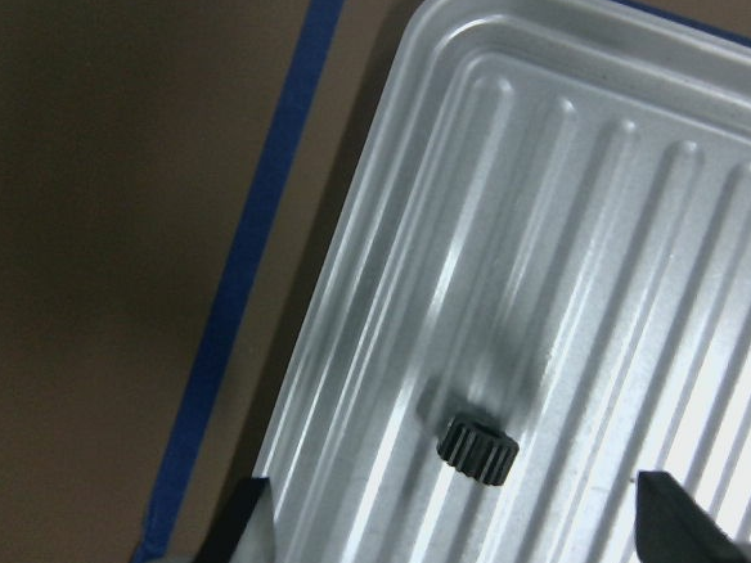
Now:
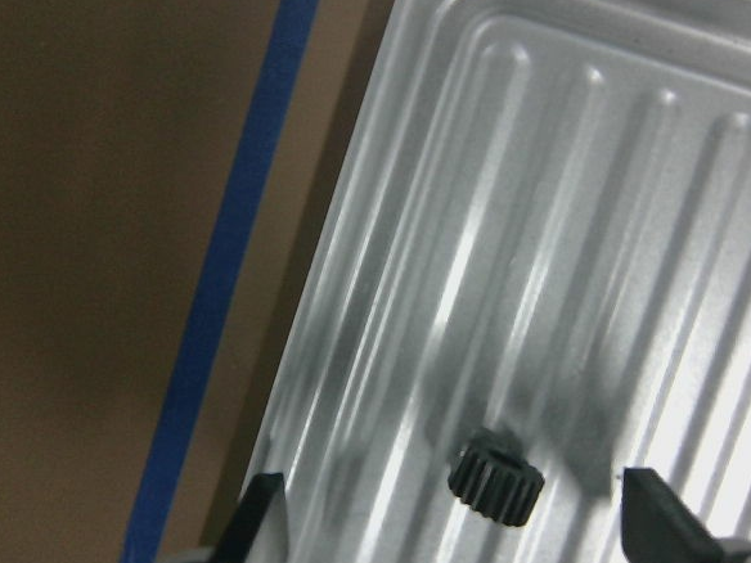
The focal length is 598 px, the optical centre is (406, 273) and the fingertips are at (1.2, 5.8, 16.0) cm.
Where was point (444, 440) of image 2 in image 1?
[434, 415]
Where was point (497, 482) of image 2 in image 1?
[478, 448]
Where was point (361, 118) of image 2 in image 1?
[370, 138]
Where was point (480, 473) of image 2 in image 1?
[465, 440]
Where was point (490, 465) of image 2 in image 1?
[473, 434]
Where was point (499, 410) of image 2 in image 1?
[482, 389]
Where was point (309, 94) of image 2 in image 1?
[323, 114]
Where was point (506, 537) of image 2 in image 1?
[485, 499]
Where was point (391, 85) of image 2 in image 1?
[396, 110]
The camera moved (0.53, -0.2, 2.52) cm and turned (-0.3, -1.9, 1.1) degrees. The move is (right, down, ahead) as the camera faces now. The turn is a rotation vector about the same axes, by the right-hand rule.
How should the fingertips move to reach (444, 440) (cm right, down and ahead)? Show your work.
In image 1: (434, 415)
Lens distortion: small
Corrected for the turn = (434, 415) rotated by (0.3, 1.9, -1.1) degrees = (457, 411)
Disparity in y = 411 − 440 = -29 px
Pixels from centre = 411 − 273 = 138 px
Depth = (focal length × move down − pixels from centre × move ahead) / disparity = (598 × (-0.2) − 138 × 2.52) / (-29) = (-119.6 − 347.76) / (-29) = -467.36 / (-29) = 16.1 cm
Right of the camera = (x − centre x) × depth / focal length = (444 − 406) × 16.1 / 598 = 1.0 cm
Down from the camera = (y − centre y) × depth / focal length = (440 − 273) × 16.1 / 598 = 4.5 cm
From the fingertips = (right, down, depth) − fingertips = (1.0, 4.5, 16.1) − (1.2, 5.8, 16.0) = (-0.2, -1.3, 0.1) cm
Would closing now pinch that exact spot? maybe
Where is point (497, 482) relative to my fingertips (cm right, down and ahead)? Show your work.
In image 1: (478, 448)
Lens distortion: small
Corrected for the turn = (478, 448) rotated by (0.3, 1.9, -1.1) degrees = (501, 444)
Disparity in y = 444 − 482 = -38 px
Pixels from centre = 444 − 273 = 171 px
Depth = (focal length × move down − pixels from centre × move ahead) / disparity = (598 × (-0.2) − 171 × 2.52) / (-38) = (-119.6 − 430.92) / (-38) = -550.52 / (-38) = 14.5 cm
Right of the camera = (x − centre x) × depth / focal length = (497 − 406) × 14.5 / 598 = 2.2 cm
Down from the camera = (y − centre y) × depth / focal length = (482 − 273) × 14.5 / 598 = 5.1 cm
From the fingertips = (right, down, depth) − fingertips = (2.2, 5.1, 14.5) − (1.2, 5.8, 16.0) = (1.0, -0.7, -1.5) cm
Would closing now pinch that exact spot? yes
